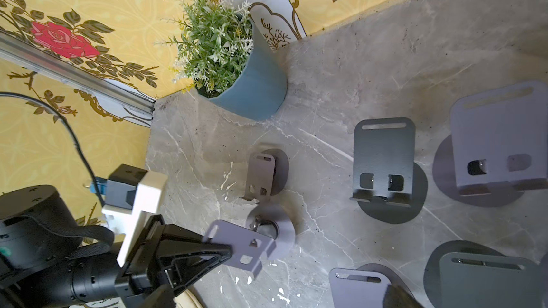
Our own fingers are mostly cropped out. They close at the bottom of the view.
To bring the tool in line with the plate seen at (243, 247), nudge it left.
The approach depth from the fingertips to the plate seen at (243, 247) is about 12.8 cm.
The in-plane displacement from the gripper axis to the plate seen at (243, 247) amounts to 3.8 cm left and 9.6 cm down.
